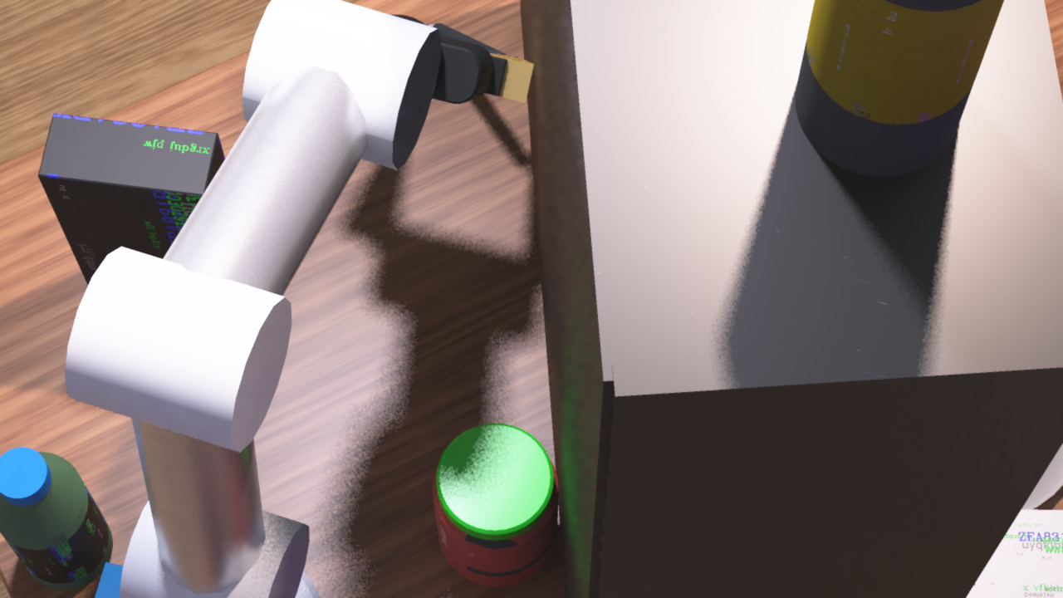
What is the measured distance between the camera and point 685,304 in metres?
0.789

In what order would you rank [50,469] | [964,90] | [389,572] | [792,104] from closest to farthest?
1. [964,90]
2. [792,104]
3. [50,469]
4. [389,572]

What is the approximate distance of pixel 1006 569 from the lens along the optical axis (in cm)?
129.9

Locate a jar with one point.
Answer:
(496,505)

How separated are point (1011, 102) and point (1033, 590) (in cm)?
54.2

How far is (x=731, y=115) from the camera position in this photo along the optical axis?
0.819 meters

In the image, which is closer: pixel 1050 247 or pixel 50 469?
pixel 1050 247

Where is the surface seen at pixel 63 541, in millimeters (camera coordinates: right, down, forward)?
(-269, 139, 1302)

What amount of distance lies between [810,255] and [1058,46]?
787 millimetres

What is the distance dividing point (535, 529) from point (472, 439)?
6.3 cm

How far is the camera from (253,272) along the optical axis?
103.1 centimetres

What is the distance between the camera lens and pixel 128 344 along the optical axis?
99.2 cm

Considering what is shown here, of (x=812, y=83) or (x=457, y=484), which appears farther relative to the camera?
(x=457, y=484)

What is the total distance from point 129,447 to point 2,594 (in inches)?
36.63

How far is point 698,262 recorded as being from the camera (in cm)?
79.6

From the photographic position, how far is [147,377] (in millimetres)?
993

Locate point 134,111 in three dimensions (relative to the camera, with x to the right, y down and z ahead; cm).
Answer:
(-26.4, -12.4, 150.8)

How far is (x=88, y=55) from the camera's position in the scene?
2522 mm
